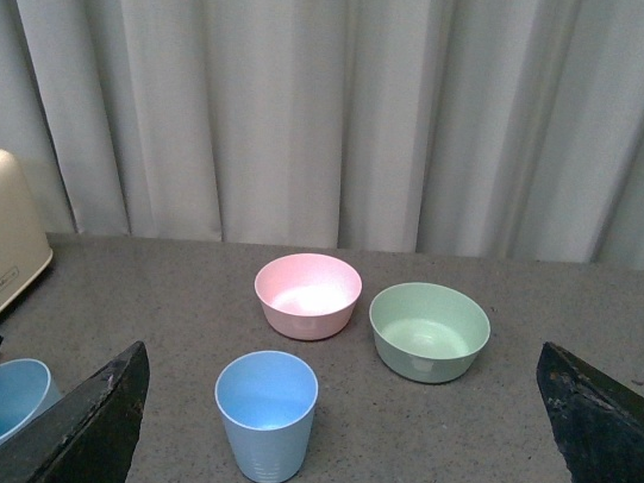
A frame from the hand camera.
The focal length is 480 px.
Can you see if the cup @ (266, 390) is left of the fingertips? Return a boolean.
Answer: True
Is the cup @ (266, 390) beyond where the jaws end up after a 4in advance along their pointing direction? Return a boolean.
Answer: True
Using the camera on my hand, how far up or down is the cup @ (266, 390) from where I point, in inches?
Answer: Down 9.3in
